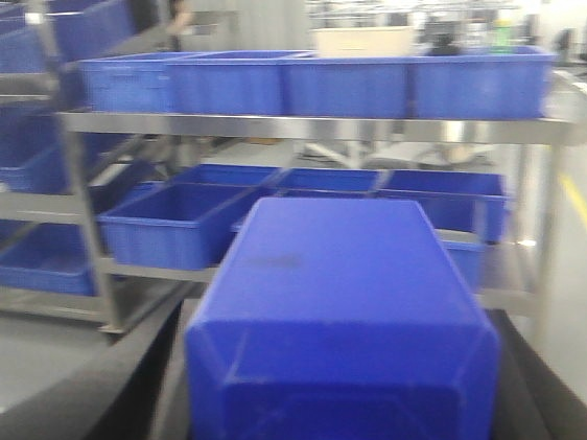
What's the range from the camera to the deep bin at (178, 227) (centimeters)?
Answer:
That's 170.8 centimeters.
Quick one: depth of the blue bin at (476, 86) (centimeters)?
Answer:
Somewhere near 127.4 centimeters.
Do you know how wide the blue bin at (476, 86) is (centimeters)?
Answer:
Probably around 15.5 centimeters.
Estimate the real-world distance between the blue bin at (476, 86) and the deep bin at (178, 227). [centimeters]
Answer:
Looks like 101.6 centimeters.
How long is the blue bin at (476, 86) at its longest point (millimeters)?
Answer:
I'd guess 330 millimeters.
